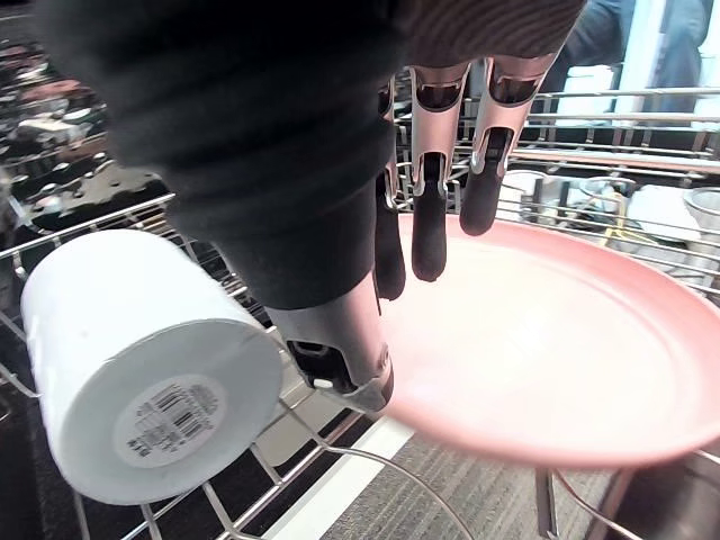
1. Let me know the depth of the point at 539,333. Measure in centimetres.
That's 18.3 centimetres.
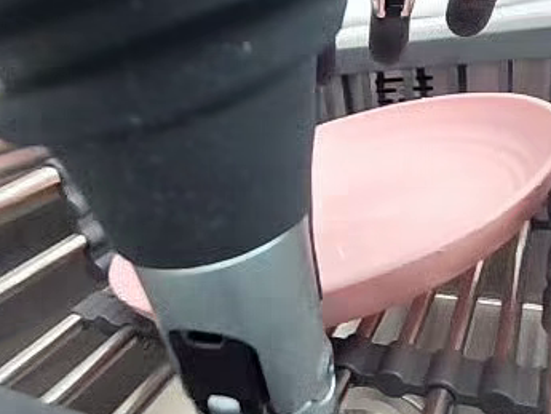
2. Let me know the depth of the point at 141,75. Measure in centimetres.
That's 5.1 centimetres.
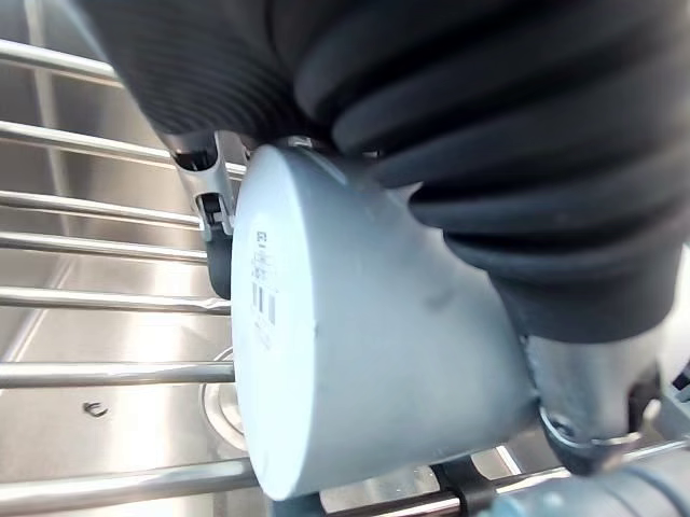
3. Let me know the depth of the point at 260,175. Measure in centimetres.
That's 8.5 centimetres.
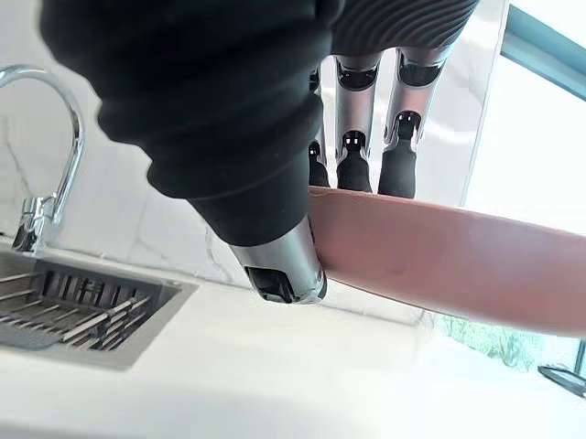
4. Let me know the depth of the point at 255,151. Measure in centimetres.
That's 4.9 centimetres.
